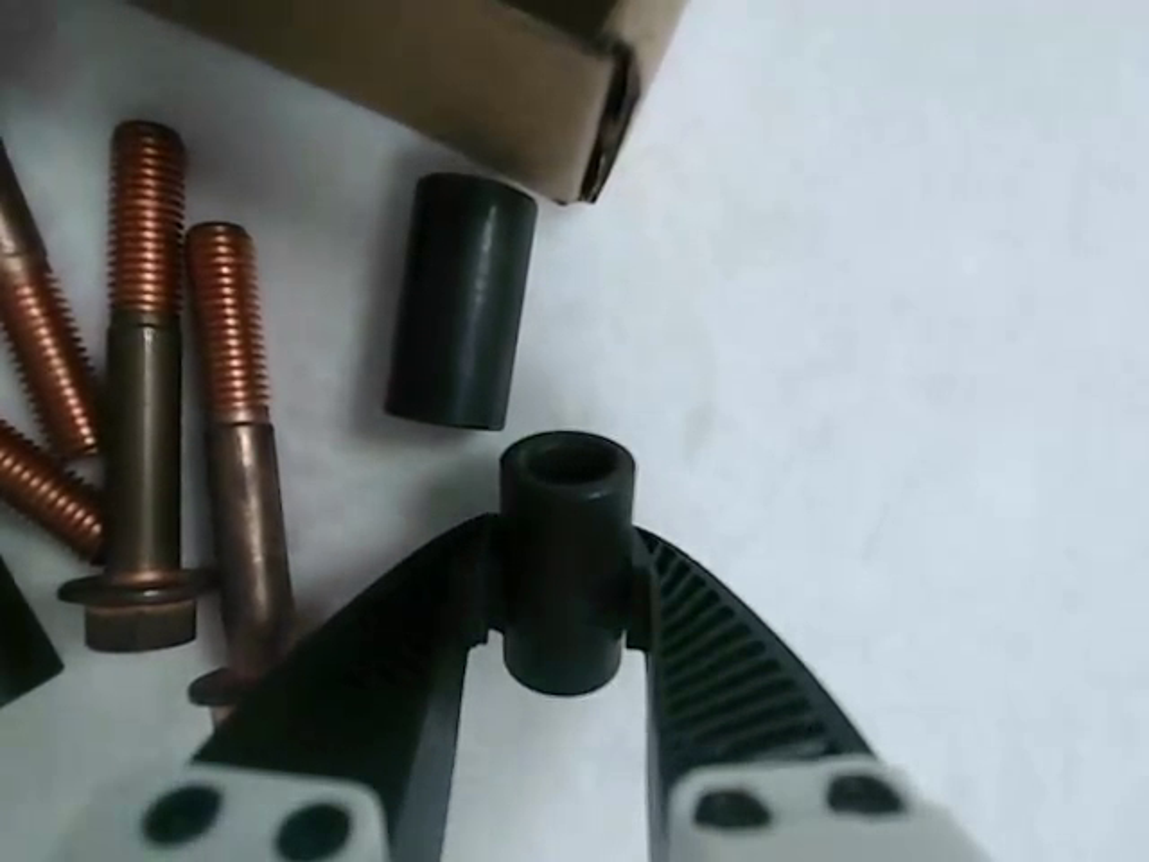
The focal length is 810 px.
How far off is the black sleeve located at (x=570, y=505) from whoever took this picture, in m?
0.107 metres
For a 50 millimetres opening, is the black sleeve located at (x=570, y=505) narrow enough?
yep
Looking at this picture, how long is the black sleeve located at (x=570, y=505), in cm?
3.9 centimetres
